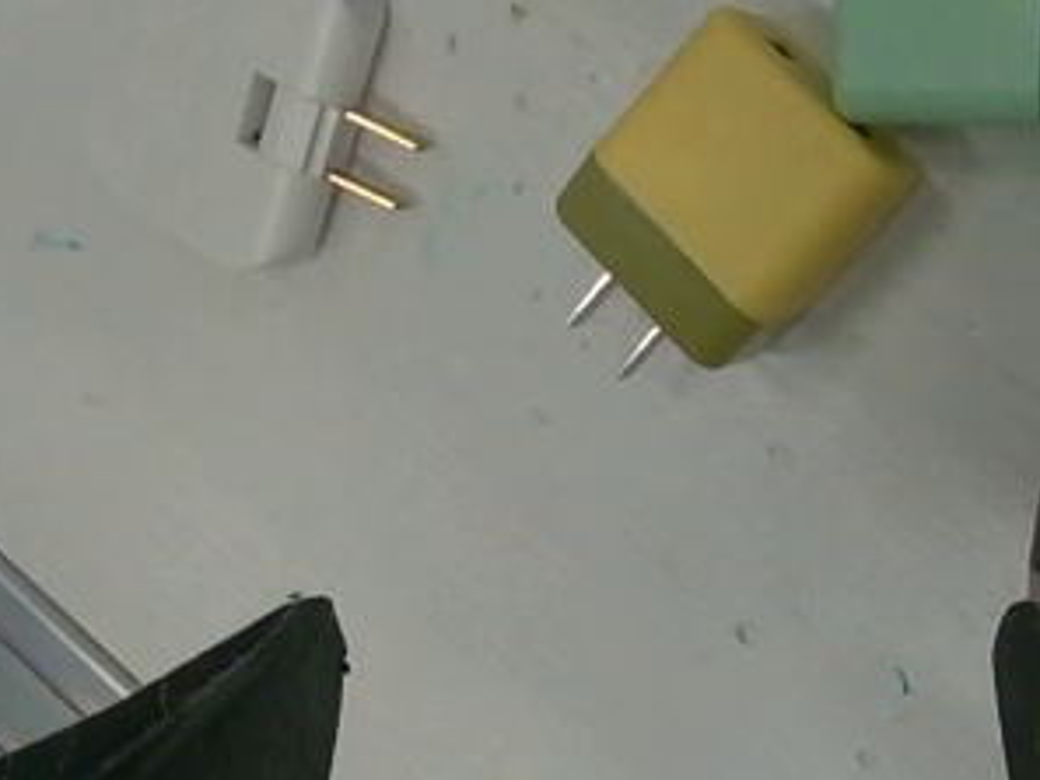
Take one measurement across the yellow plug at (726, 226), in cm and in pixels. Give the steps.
Physical size ~ 4.3 cm
Endpoints: (615, 127), (814, 304)
Size in the image = sqrt((814 - 615)**2 + (304 - 127)**2) = 266 px
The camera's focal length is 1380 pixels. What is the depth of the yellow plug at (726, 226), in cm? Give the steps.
Distance from the camera = focal length * physical size / size in the image = 1380 * 4.3 / 266 = 22.3 cm
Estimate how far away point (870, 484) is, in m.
0.243
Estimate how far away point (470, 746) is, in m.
0.293
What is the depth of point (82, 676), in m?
0.334
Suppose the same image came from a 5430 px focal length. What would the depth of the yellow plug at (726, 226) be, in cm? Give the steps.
Distance from the camera = focal length * physical size / size in the image = 5430 * 4.3 / 266 = 87.8 cm
